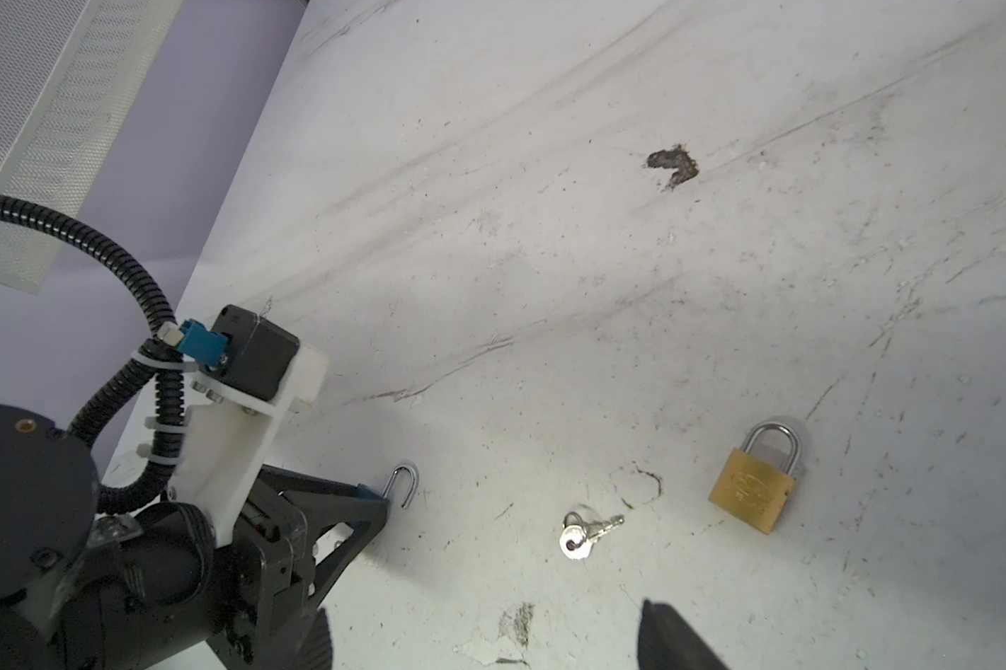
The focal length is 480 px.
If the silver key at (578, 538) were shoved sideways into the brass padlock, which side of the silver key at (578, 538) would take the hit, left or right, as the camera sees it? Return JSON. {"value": "right"}
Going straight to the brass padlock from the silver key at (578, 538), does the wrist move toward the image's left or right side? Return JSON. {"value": "right"}
